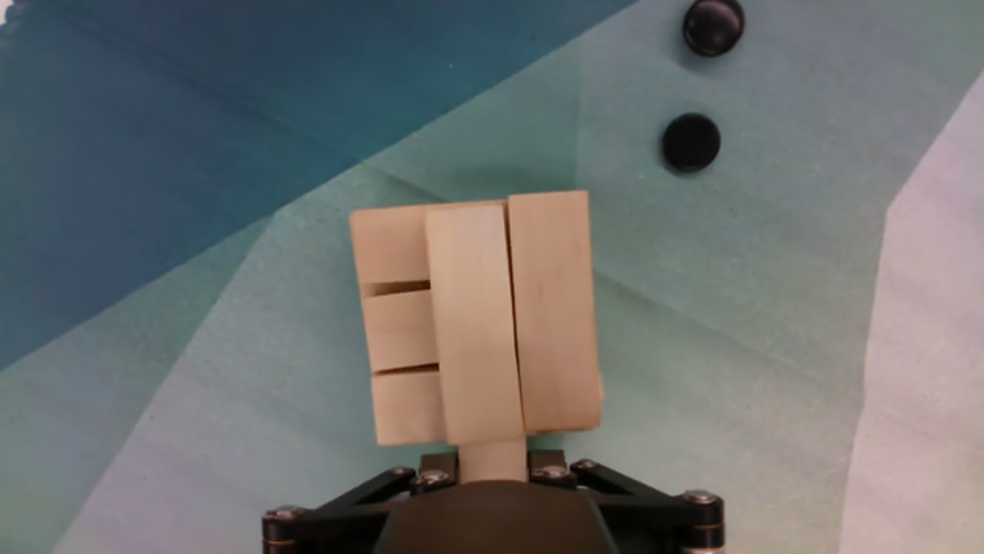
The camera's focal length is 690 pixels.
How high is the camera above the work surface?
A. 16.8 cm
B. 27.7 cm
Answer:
B
